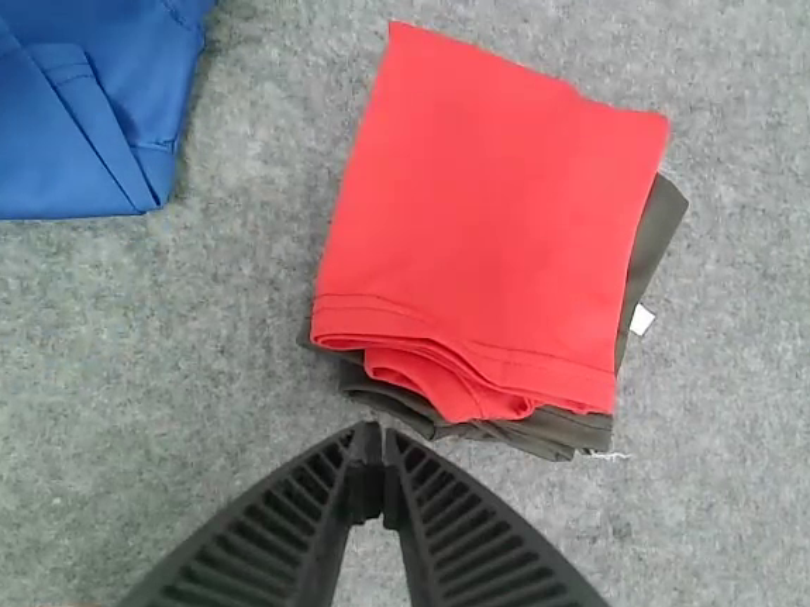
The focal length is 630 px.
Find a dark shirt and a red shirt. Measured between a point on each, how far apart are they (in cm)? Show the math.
Dark shirt: pixel (651, 268), depth: about 33.6 cm
Red shirt: pixel (489, 226), depth: about 28.8 cm
Offset in the image plane: about 9.1 cm
Depth offset = 33.6 - 28.8 = 4.8 cm
Distance = sqrt(offset in the image plane^2 + depth offset^2) = sqrt(9.1^2 + 4.8^2) = 10.3 cm
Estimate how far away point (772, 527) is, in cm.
40.4
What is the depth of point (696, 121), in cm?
39.1
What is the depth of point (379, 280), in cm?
26.9
